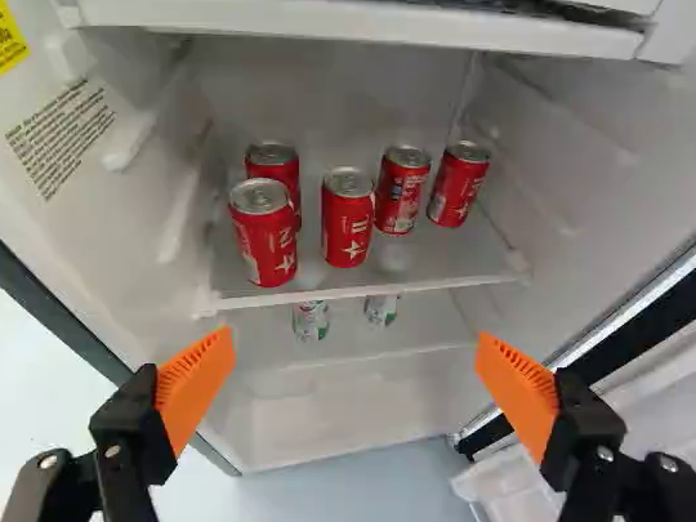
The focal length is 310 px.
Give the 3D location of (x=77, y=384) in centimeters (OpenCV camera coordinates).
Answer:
(-55.7, 25.6, 63.5)

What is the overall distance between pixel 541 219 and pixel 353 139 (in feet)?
0.96

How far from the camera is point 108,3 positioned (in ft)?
0.49

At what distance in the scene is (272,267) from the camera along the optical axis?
31.4 centimetres

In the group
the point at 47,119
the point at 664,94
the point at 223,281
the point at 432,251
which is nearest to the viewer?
the point at 47,119

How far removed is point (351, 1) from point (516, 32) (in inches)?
4.05

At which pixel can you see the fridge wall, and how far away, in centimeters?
(75, 237), 15.9 centimeters

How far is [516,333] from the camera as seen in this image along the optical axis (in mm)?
412

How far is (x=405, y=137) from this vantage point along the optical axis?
496 millimetres

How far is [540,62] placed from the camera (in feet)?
1.11

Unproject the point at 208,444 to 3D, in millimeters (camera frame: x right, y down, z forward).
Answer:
(-174, 229, 381)

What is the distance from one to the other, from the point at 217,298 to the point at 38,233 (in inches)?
7.73

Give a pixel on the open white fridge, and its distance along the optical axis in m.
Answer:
(576, 142), 0.302 m

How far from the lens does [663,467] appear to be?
0.303ft

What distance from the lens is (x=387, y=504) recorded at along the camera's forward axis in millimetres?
532

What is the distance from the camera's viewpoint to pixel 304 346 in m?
0.46

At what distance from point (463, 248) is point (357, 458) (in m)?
0.46

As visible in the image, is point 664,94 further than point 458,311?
No

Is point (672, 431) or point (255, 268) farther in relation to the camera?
point (255, 268)
